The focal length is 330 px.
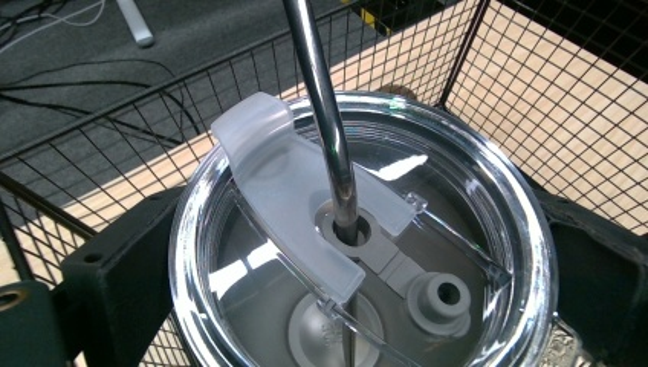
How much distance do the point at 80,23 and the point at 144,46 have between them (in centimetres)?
36.8

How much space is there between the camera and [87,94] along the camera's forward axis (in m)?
1.262

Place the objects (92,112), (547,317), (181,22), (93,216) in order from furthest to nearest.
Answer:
1. (181,22)
2. (92,112)
3. (93,216)
4. (547,317)

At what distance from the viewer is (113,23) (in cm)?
148.2

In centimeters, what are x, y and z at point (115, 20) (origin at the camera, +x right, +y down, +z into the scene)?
(-94.9, -74.2, 149.5)

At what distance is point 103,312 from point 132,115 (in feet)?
4.482

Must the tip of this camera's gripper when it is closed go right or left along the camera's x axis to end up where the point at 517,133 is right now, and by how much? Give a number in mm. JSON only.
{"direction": "right", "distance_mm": 193}

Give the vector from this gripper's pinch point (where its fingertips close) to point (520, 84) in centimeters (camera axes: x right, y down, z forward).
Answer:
(21.8, -12.2, 26.9)

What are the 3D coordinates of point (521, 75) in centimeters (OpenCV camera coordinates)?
(23.4, -12.8, 39.0)

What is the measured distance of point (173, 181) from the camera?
1.037 feet

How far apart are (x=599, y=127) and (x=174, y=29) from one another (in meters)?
1.594

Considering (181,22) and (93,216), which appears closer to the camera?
(93,216)

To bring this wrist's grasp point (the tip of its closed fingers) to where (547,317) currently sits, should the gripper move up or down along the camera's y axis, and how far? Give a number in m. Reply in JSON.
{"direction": "down", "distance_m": 0.021}

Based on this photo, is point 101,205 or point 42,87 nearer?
point 101,205

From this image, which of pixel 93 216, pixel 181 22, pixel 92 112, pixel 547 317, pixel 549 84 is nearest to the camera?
pixel 547 317

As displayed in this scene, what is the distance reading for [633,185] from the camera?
1.005ft

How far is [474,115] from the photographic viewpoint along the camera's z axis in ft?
1.171

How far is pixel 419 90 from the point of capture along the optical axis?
1.238ft

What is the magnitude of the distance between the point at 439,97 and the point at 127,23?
1624mm

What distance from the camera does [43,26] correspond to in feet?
4.830

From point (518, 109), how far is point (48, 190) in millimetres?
1293

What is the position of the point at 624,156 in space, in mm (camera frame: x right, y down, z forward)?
(302, -27, 331)

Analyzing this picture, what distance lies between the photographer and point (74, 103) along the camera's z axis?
1.240 m

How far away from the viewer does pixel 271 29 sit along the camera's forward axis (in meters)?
1.455

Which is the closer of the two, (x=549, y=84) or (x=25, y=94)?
(x=549, y=84)

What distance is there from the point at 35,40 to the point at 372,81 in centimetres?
173.9

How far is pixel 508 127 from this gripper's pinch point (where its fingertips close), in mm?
307
